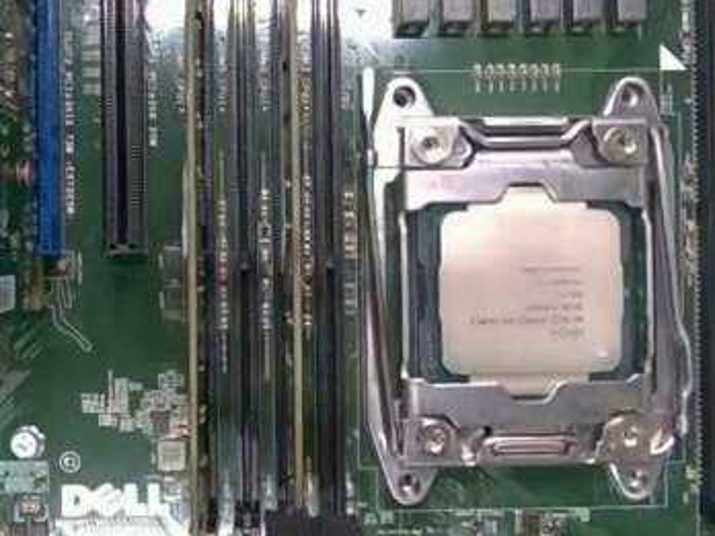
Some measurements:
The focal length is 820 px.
**Question:** In this image, is the point at (257, 477) over 8.9 centimeters away from the camera? Answer yes or no.
**Answer:** Yes.

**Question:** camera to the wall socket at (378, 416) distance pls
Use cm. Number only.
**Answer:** Not in the image.

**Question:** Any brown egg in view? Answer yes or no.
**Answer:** No.

**Question:** Tell me if the processor socket at (535, 288) is nearer to the camera than 30 centimeters. Answer yes or no.
**Answer:** Yes.

